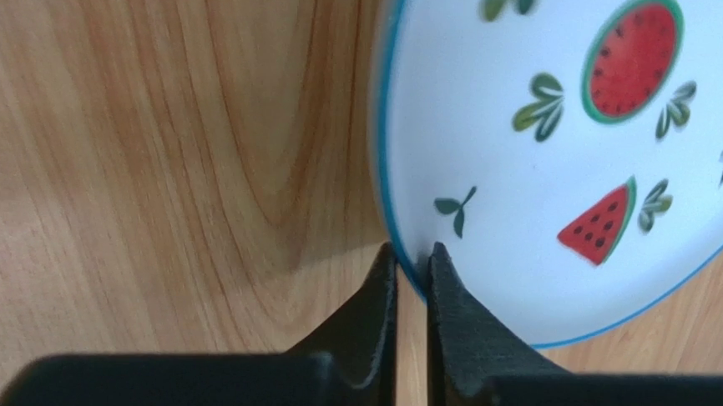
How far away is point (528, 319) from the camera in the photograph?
185 millimetres

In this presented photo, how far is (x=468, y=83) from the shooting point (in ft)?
0.439

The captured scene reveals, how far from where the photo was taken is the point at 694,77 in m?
0.167

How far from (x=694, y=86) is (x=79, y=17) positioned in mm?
175

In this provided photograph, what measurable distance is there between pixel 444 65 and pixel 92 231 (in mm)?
87

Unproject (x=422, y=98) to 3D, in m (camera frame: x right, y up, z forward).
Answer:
(0.015, 0.025, 0.130)

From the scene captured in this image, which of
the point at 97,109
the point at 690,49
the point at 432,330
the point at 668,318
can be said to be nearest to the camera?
the point at 432,330

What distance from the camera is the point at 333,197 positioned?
0.471 feet

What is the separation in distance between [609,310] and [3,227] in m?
0.196

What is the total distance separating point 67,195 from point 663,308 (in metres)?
0.270

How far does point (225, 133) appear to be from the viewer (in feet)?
0.404

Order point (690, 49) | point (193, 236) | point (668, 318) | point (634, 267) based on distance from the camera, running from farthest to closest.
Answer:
point (668, 318) > point (634, 267) > point (690, 49) > point (193, 236)

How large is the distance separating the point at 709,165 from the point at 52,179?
0.687ft

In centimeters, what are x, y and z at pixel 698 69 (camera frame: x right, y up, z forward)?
(11.1, 4.4, 16.6)

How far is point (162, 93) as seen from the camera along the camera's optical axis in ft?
0.372

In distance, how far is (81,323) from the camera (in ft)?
0.429

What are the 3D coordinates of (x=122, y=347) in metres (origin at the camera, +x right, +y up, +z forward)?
(-0.057, -0.035, 0.138)

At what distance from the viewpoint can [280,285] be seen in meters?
0.151

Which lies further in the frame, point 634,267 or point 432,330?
point 634,267

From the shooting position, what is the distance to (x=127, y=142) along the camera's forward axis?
0.115 meters

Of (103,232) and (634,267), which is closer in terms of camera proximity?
(103,232)

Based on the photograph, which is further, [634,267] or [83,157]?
[634,267]
